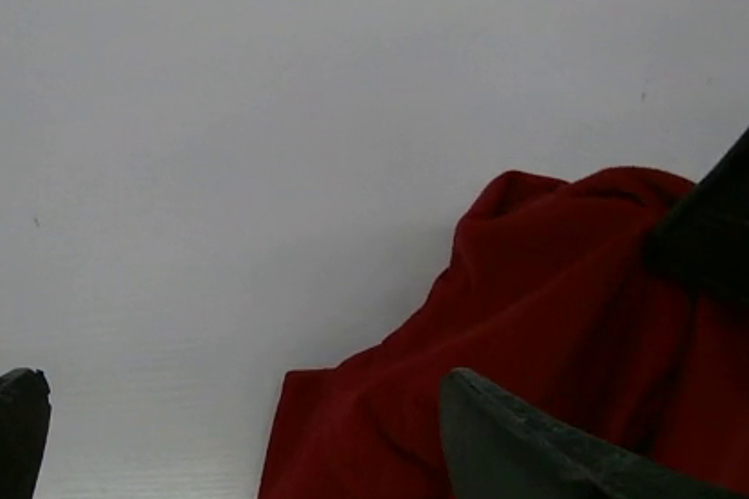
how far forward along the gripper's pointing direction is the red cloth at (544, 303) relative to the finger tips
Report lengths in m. 0.075
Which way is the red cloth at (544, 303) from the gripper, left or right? right
